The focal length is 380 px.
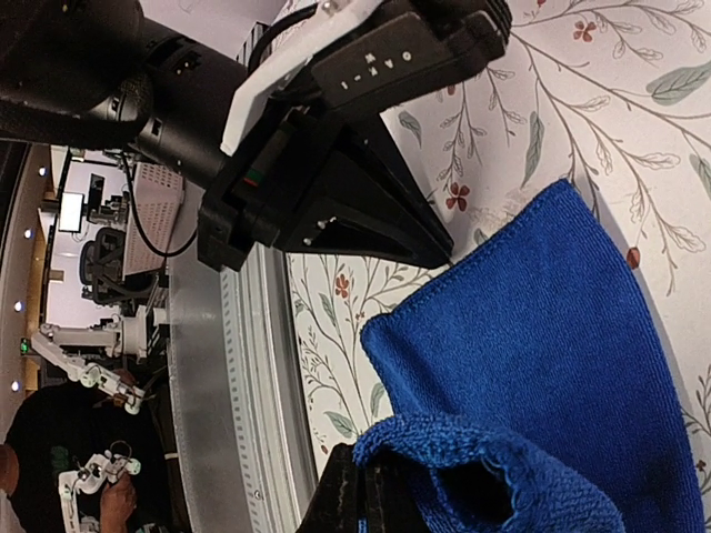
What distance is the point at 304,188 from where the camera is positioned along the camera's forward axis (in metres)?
0.124

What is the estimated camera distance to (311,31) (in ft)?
0.257

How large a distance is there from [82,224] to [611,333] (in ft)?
12.817

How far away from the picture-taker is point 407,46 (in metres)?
0.074

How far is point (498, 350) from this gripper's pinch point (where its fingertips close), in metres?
0.084

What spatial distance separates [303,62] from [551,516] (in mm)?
134

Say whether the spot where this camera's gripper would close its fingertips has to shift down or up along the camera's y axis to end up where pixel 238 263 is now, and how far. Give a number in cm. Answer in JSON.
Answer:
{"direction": "up", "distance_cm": 5.2}

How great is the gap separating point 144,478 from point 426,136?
3.567ft

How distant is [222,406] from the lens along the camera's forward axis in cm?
43.1

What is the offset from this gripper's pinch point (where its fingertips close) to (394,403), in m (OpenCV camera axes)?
(0.019, 0.023, 0.102)

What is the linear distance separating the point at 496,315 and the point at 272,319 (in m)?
0.226

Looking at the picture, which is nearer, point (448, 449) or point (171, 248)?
point (448, 449)

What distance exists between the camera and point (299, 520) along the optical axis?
27.5 centimetres

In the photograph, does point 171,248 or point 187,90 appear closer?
point 187,90

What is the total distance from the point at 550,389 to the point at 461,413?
4.6 centimetres

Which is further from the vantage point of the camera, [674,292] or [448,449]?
[674,292]

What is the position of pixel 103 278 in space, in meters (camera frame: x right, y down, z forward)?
(-1.589, 0.088, 2.010)

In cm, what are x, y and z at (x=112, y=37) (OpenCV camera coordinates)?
(-7.6, -7.0, 8.6)

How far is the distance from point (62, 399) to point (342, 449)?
1.185 m

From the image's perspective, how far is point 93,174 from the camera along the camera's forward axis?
3.054 metres

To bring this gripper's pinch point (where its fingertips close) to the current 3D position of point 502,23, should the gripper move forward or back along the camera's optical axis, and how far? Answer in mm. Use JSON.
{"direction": "back", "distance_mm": 19}

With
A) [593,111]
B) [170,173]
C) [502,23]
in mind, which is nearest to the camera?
[502,23]

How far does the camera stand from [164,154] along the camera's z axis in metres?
0.138

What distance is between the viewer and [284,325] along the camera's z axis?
12.39 inches

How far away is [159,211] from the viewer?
68.6cm

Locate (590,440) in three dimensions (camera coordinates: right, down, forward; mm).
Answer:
(87, 66, 113)

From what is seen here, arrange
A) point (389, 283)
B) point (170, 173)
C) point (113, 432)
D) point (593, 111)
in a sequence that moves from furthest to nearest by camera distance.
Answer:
point (113, 432), point (170, 173), point (389, 283), point (593, 111)
